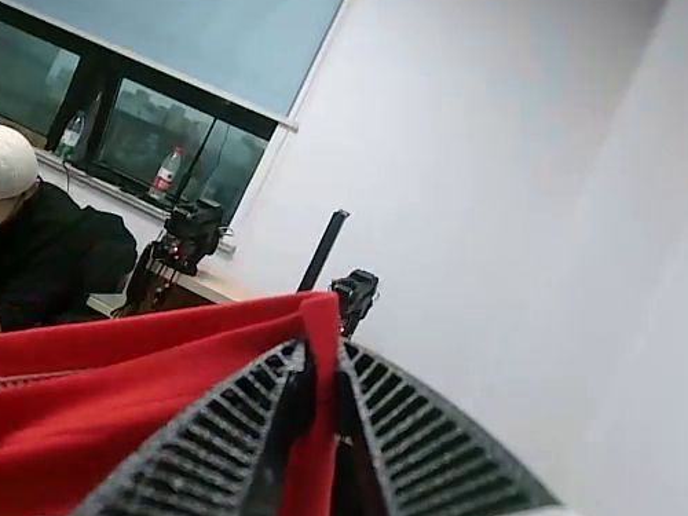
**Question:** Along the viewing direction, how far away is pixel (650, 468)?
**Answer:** Around 822 millimetres.

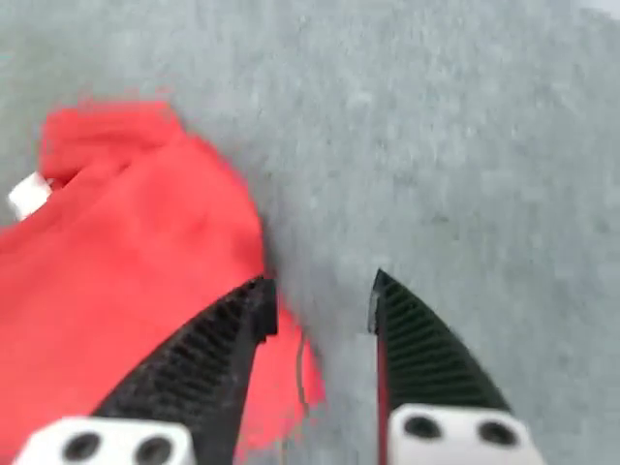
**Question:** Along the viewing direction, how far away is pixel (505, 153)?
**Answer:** Around 267 millimetres.

